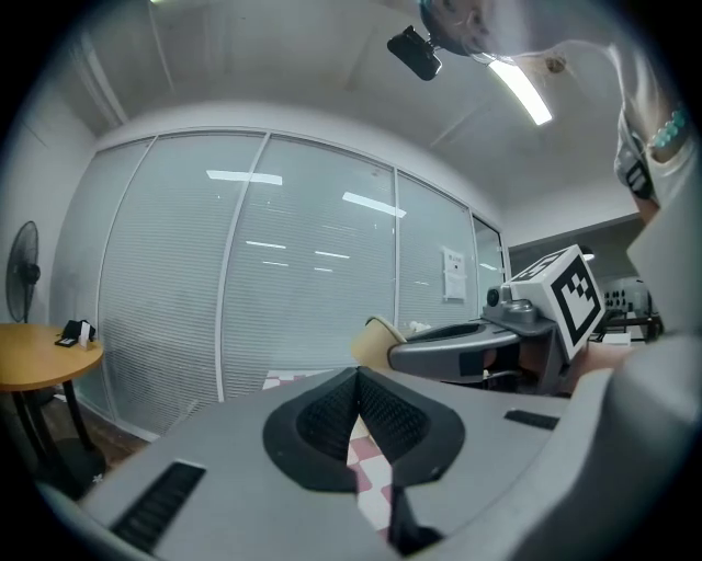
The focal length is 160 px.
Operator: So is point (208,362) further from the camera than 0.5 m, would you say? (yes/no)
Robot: yes
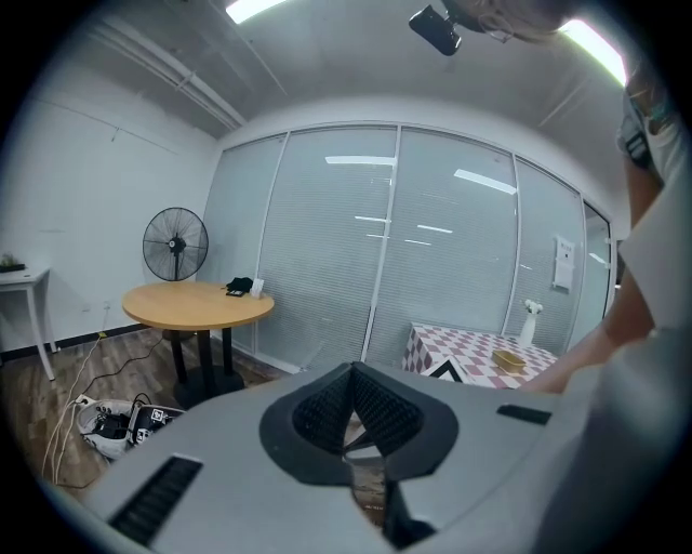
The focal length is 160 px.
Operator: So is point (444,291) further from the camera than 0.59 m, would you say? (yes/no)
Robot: yes
